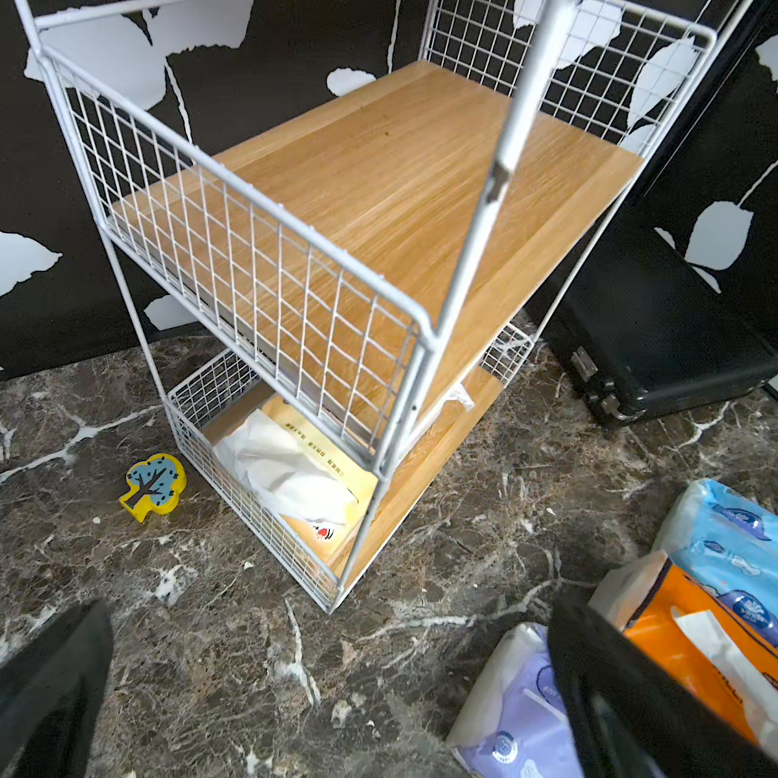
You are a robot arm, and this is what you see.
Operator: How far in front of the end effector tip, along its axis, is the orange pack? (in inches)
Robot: 6.2 inches
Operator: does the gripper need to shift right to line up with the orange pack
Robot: Yes
